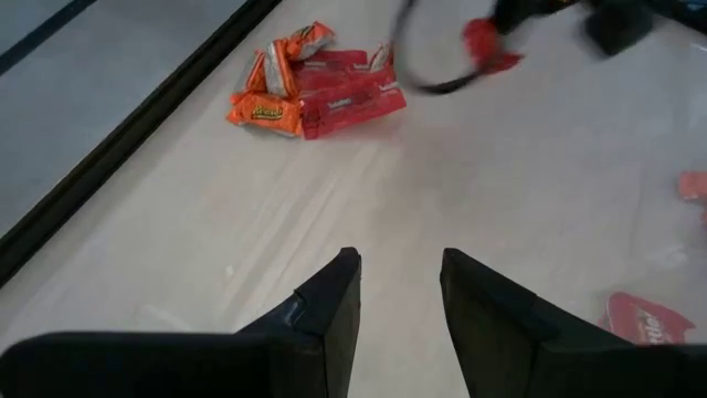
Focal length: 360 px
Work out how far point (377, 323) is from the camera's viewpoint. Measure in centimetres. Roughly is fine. Around 32 cm.
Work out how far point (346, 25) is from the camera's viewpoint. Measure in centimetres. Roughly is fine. Around 45 cm.
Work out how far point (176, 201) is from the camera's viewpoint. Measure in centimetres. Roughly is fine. Around 34 cm.
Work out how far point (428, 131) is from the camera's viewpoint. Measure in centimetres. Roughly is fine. Around 40 cm.
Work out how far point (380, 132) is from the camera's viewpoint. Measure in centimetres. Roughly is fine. Around 40 cm.
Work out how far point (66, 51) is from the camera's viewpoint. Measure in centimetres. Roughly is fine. Around 137 cm.
